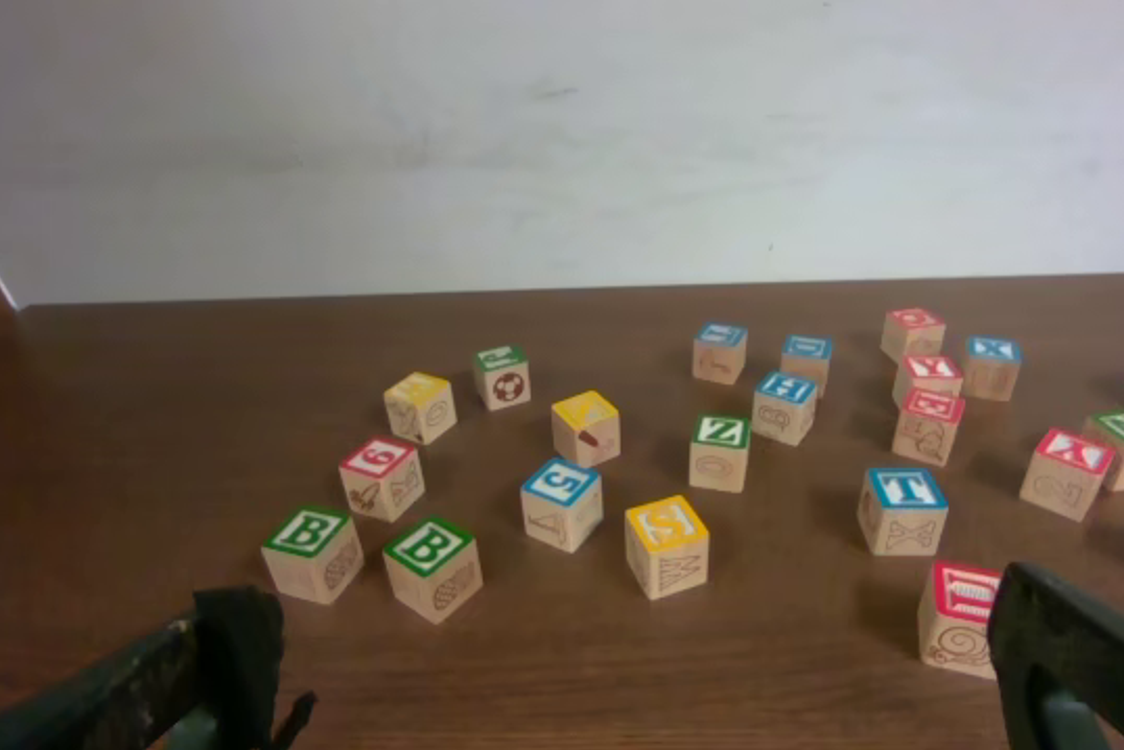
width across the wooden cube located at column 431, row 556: 4.4 cm
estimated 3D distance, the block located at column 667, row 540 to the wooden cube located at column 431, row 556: 10.4 cm
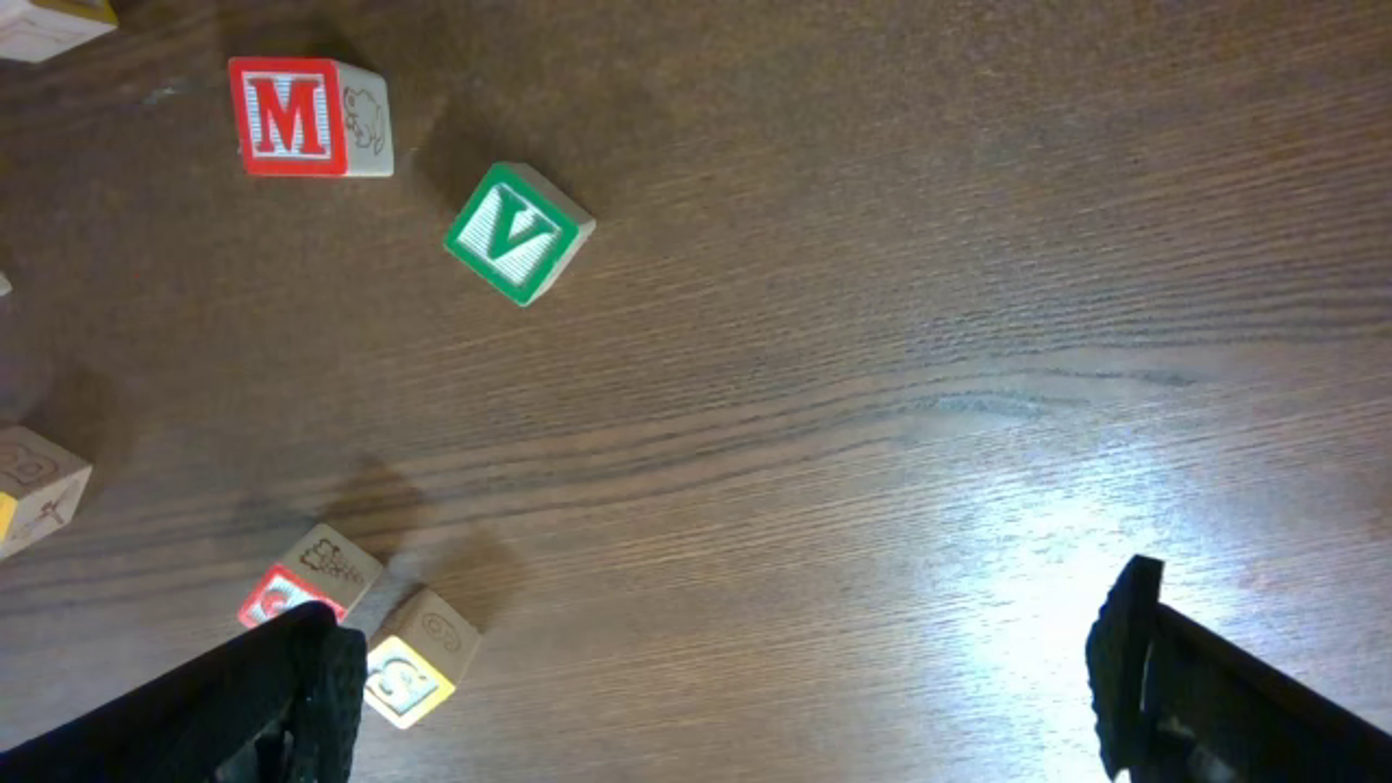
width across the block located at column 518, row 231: 3.3 cm
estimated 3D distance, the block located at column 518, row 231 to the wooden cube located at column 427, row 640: 15.3 cm
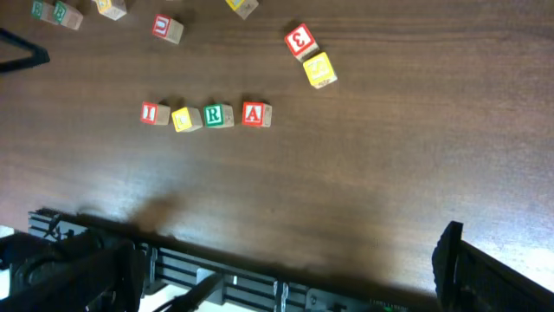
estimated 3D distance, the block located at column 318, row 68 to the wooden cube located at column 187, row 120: 20.3 cm
